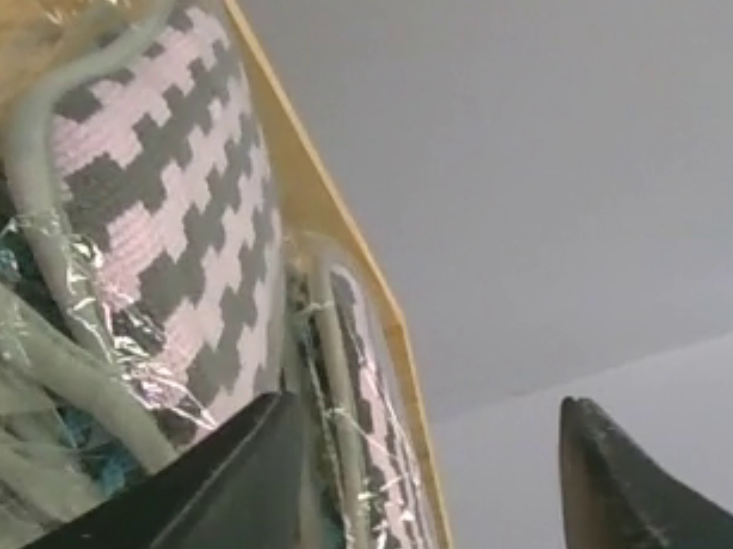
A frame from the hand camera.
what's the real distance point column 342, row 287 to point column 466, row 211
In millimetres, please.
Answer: 310 millimeters
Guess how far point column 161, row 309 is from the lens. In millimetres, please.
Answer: 175 millimeters
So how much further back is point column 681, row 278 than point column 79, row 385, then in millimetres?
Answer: 611 millimeters
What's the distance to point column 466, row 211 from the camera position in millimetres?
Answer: 652 millimeters
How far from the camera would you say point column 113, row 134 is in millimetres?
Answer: 182 millimeters
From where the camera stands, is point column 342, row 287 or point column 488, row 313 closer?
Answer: point column 342, row 287
